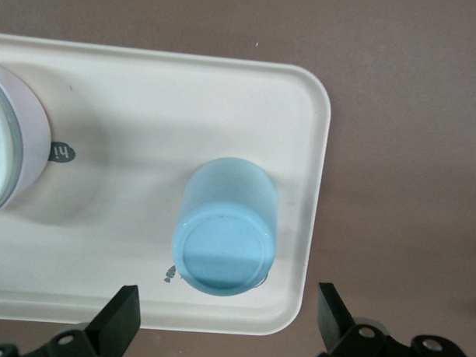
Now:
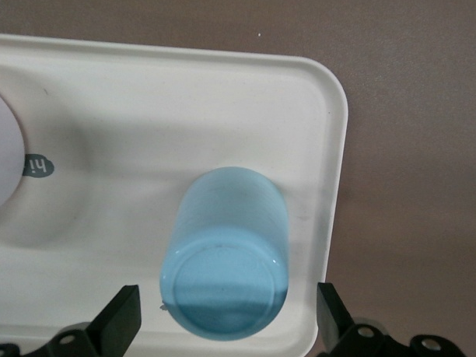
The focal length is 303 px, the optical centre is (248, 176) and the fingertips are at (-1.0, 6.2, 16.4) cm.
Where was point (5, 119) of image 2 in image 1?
[36, 111]
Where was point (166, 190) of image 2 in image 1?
[173, 177]
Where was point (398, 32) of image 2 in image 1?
[376, 45]
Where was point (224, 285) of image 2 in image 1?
[224, 249]
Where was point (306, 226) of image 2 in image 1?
[293, 210]
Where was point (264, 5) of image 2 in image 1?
[262, 20]
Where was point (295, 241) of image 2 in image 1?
[284, 223]
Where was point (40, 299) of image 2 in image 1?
[58, 270]
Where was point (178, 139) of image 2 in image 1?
[185, 132]
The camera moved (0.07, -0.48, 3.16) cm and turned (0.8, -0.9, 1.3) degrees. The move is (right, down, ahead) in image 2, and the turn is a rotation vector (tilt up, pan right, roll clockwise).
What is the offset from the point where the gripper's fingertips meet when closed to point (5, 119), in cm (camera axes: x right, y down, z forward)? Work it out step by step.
In image 1: (36, 111)
Lens distortion: small
Without the rotation = (36, 111) rotated by (-0.8, 0.9, -1.3) degrees = (42, 121)
Disparity in x = 42 - 5 = 37 px
Pixels from centre = 42 - 248 = -206 px
Depth = (focal length * move right - pixels from centre * move ahead) / disparity = (303 * 0.07 - (-206) * 3.16) / 37 = (21.21 - (-650.96)) / 37 = 672.17 / 37 = 18.2 cm
Right of the camera ≈ -14.8 cm
Down from the camera ≈ -3.5 cm
From the fingertips = (right, down, depth) - fingertips = (-14.8, -3.5, 18.2) - (-1.0, 6.2, 16.4) = (-13.8, -9.7, 1.8) cm
Between the fingers? no
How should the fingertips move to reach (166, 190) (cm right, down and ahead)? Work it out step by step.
In image 1: (173, 177)
Lens distortion: small, but the point shifts too little to triangulate reliably
Estimated depth ≈ 20.2 cm
Right of the camera = (x - centre x) * depth / focal length = (166 - 248) * 20.2 / 303 = -5.5 cm
Down from the camera = (y - centre y) * depth / focal length = (190 - 176) * 20.2 / 303 = 0.9 cm
From the fingertips = (right, down, depth) - fingertips = (-5.5, 0.9, 20.2) - (-1.0, 6.2, 16.4) = (-4.5, -5.3, 3.8) cm
Between the fingers? no
